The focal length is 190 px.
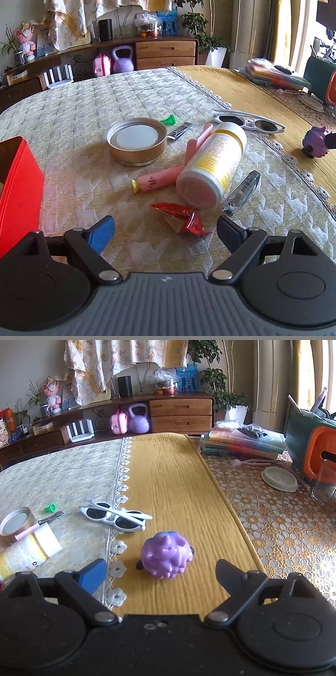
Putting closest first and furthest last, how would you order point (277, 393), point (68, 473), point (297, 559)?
point (297, 559) < point (68, 473) < point (277, 393)

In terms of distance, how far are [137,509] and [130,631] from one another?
25.6 cm

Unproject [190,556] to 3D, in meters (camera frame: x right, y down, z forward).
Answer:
(0.023, 0.049, 0.192)

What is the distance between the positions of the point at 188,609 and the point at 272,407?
5.472 ft

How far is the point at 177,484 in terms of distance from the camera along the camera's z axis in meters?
0.350

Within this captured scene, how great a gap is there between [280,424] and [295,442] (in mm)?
1327

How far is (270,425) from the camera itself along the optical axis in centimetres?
136.6

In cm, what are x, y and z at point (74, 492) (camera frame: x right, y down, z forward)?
(-18.5, -3.3, 35.3)

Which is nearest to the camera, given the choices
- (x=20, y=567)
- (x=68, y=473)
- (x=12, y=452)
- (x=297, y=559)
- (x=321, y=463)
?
(x=20, y=567)

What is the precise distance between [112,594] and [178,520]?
138 mm

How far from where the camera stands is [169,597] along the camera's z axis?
7.33 inches

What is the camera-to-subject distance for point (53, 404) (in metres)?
1.507

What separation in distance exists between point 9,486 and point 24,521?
0.280 metres

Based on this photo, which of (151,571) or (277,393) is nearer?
(151,571)

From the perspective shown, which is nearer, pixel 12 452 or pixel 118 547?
pixel 118 547

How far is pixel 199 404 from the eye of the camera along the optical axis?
1386mm

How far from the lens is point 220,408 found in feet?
4.557

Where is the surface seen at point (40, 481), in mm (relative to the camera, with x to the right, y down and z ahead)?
(-324, -72, 410)

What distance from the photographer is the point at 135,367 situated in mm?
1440

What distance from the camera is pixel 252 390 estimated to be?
54.58 inches

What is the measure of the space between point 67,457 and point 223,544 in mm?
490

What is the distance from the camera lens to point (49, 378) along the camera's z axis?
4.428ft

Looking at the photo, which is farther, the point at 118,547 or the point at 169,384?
the point at 169,384
